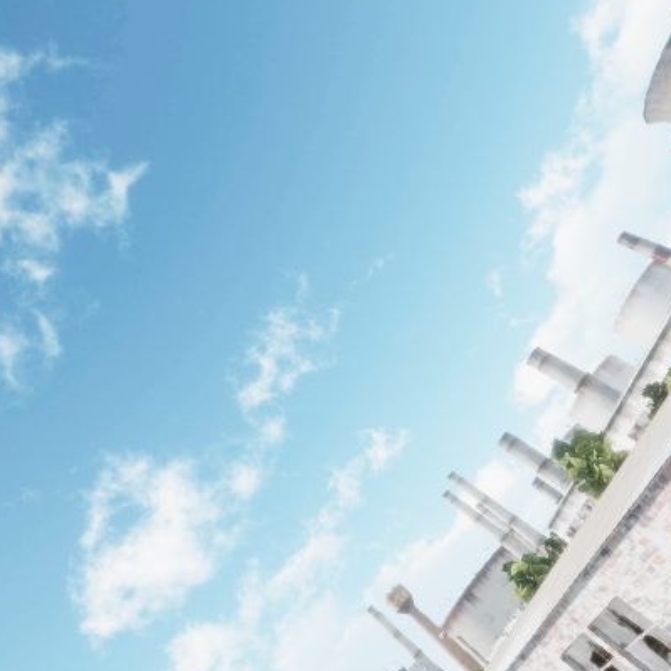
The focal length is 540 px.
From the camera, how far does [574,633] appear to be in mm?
11665

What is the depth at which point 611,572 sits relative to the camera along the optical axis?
32.8 feet

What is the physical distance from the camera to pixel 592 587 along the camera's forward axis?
10553 mm

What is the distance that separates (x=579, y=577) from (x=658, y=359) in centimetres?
3873

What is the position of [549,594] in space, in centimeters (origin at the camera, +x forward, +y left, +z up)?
(1478, -617, -758)

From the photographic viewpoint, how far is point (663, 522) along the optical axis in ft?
28.3

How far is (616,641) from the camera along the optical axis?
36.1ft

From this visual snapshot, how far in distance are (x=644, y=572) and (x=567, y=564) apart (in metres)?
5.66

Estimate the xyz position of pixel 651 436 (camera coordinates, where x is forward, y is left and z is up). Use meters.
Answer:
(12.05, -7.25, -2.40)

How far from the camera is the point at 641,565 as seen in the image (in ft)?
30.7

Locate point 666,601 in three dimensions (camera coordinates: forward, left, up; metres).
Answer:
(9.28, -6.04, -4.90)

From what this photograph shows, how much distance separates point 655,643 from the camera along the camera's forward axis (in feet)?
87.3

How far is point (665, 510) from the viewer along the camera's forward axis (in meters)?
8.50

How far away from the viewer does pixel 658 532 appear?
8.78 m
